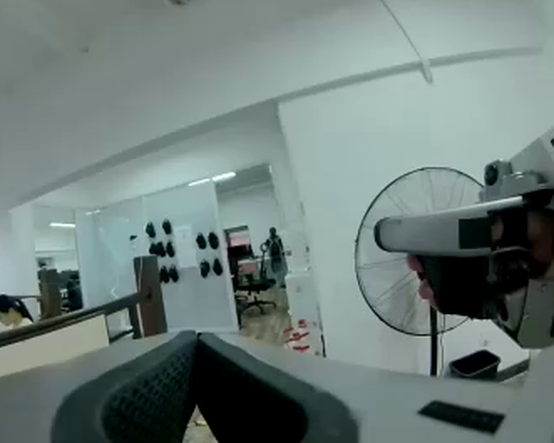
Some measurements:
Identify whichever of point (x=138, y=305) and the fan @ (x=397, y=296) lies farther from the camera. point (x=138, y=305)
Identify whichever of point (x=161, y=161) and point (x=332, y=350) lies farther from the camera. point (x=161, y=161)
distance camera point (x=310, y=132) 5.5 feet
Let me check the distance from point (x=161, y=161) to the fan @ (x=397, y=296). 12.1 feet
